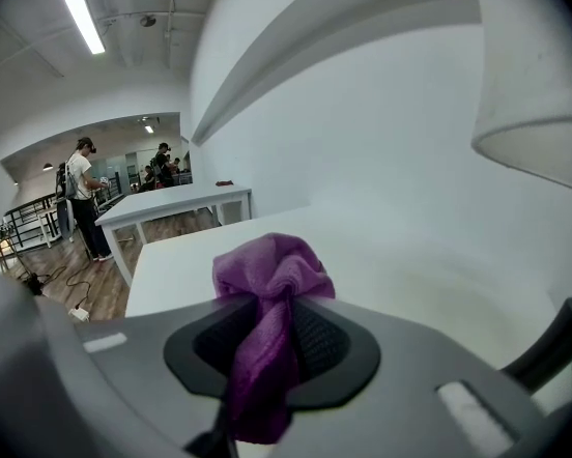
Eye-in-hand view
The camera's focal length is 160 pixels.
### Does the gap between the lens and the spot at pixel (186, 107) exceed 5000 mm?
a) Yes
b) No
b

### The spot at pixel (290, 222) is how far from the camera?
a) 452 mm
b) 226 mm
a

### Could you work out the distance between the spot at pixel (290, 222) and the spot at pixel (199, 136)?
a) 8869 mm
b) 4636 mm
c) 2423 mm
c

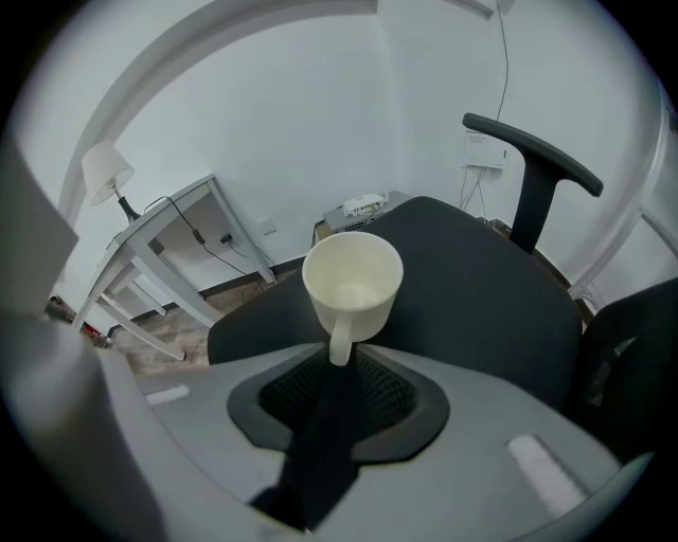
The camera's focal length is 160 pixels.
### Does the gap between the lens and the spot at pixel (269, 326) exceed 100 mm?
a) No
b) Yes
b

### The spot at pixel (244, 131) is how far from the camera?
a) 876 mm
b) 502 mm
b

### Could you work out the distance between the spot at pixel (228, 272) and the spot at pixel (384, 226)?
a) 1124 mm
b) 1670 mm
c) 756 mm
a

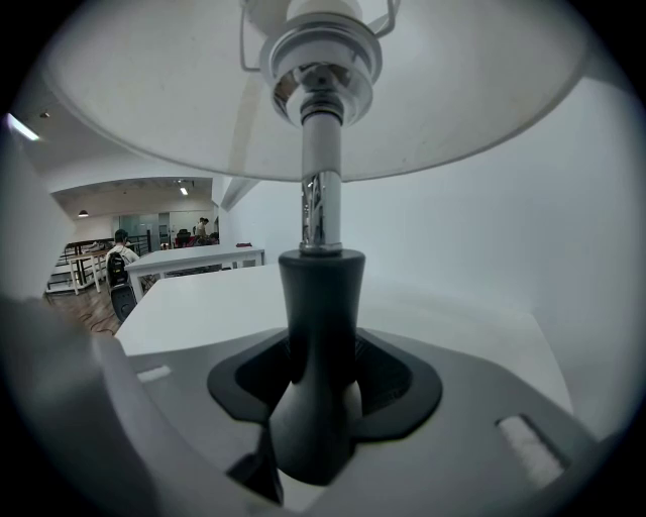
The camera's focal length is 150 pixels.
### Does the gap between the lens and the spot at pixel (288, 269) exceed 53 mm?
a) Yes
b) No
a

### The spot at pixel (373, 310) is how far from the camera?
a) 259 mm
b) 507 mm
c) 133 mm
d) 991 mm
a

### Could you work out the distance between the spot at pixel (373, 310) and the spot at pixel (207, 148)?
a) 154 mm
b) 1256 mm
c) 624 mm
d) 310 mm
d

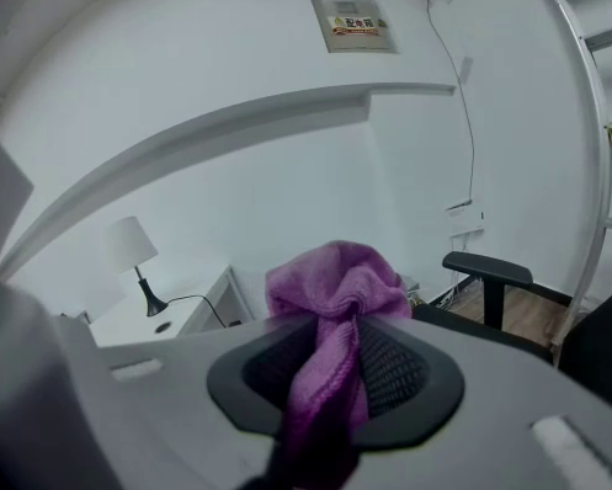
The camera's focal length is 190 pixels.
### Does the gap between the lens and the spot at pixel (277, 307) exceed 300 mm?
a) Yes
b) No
b

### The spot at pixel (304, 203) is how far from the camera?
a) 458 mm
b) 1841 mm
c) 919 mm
c

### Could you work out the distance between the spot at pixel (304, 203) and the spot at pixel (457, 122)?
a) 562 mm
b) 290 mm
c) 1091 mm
c

